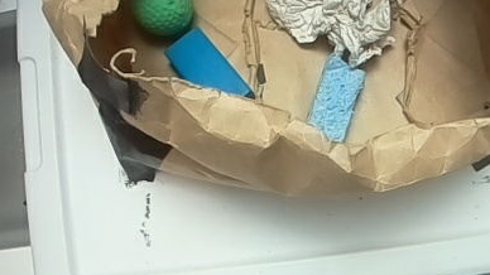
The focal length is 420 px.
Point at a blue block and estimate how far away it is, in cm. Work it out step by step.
Position in the image: (342, 82)
Endpoints: (317, 91), (354, 104)
Apparent size = √((354 - 317)² + (104 - 91)²) = 39 px
True size ≈ 2.5 cm
Distance from the camera = focal length · true size / apparent size = 420 · 2.5 / 39 = 26.9 cm
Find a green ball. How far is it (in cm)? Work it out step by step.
Position in the image: (162, 0)
Endpoints: (133, 3), (191, 3)
Apparent size = 191 - 133 = 58 px
True size ≈ 3.6 cm
Distance from the camera = focal length · true size / apparent size = 420 · 3.6 / 58 = 26.1 cm
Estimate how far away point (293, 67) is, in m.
0.290
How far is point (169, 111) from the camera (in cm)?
17.2
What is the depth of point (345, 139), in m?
0.283
